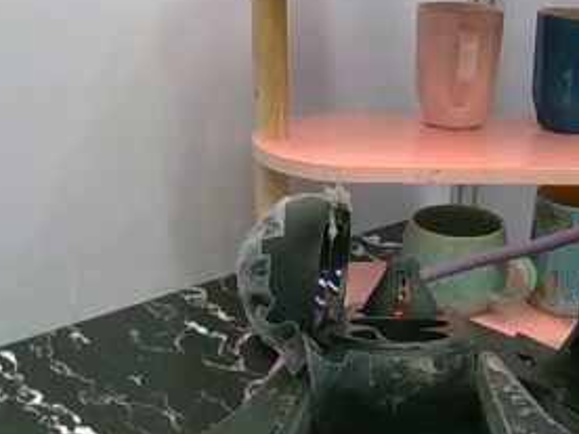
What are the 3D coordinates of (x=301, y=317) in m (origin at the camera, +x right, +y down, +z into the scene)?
(0.002, 0.014, 0.114)

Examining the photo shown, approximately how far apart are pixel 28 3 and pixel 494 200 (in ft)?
1.988

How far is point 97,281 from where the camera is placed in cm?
84.6

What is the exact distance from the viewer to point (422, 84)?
78.6cm

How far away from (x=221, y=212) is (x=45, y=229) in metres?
0.193

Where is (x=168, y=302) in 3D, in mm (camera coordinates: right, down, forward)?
(-123, 90, 873)

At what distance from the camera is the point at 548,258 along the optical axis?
75.7cm

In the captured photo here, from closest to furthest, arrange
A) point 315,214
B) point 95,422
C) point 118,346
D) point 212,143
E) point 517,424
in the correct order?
1. point 517,424
2. point 315,214
3. point 95,422
4. point 118,346
5. point 212,143

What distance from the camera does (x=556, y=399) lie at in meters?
0.281

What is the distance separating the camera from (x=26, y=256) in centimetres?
79.2

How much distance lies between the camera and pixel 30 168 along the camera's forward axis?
766 millimetres

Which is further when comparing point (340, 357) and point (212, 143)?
point (212, 143)

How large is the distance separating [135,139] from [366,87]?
30.0 cm

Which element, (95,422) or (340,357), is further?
(95,422)

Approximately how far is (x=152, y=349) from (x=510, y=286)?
0.344 m

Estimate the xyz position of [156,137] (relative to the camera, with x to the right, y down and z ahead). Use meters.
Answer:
(-0.128, -0.077, 0.835)

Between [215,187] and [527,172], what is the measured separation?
0.353 m

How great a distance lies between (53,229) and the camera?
31.43 inches

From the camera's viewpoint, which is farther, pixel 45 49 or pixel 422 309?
pixel 45 49

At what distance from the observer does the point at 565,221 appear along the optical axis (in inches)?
28.83

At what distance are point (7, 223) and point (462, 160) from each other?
40.9 centimetres

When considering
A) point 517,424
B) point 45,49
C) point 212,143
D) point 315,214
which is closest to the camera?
point 517,424

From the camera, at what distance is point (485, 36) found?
735 mm
